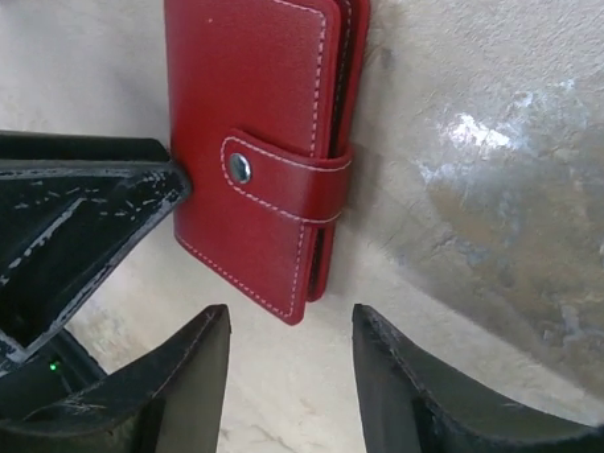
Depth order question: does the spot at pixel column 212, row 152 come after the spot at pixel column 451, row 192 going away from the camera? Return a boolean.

True

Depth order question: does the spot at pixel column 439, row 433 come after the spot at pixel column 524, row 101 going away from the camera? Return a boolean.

False

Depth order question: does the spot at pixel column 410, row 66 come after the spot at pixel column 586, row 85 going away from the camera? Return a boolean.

True

